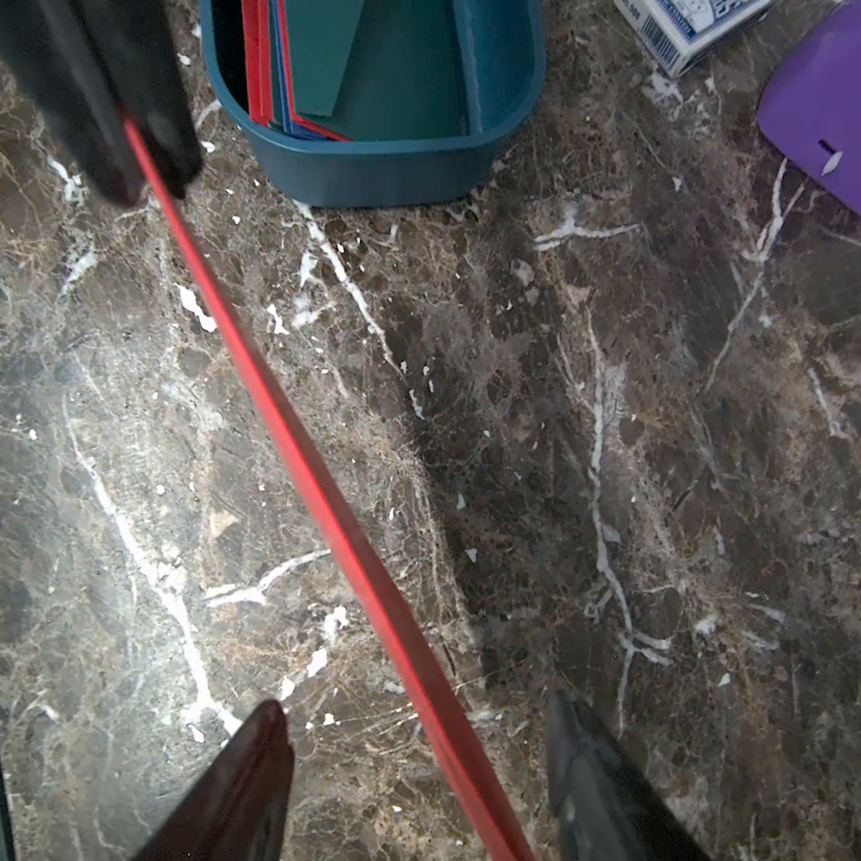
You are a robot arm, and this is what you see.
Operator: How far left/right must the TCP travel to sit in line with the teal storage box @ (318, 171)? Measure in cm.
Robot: 5.0 left
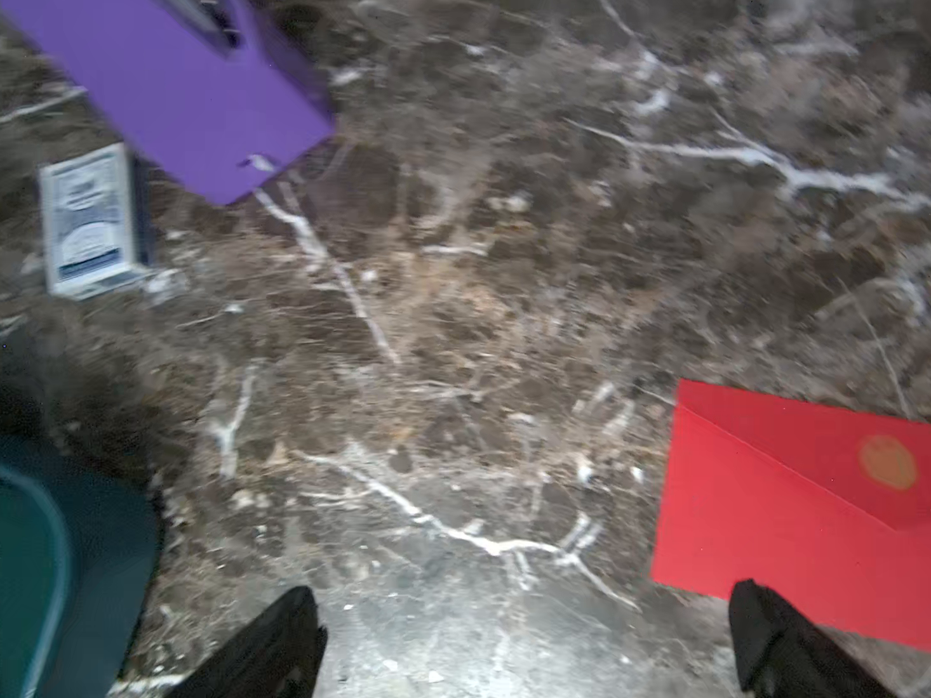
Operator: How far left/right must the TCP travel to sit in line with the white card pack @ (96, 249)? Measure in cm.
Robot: 30.2 left
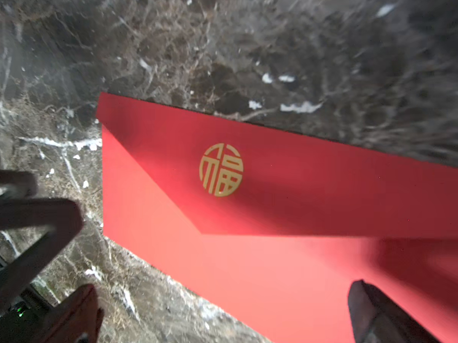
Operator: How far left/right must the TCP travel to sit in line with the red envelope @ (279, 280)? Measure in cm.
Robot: 2.8 right
